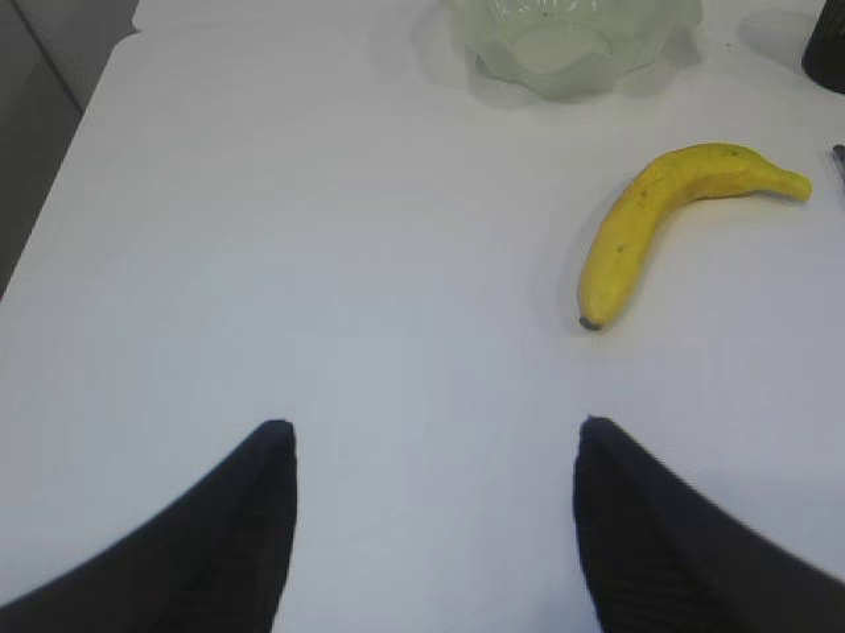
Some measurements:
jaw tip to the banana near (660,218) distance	347 millimeters
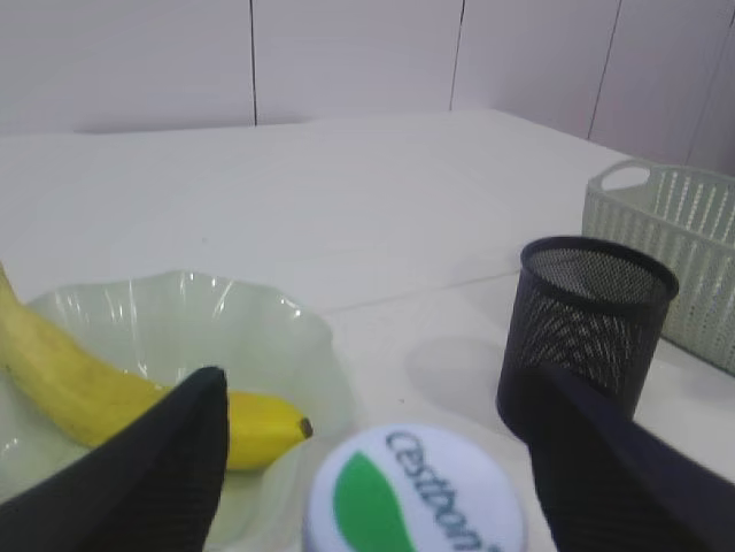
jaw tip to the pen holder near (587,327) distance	204 millimeters
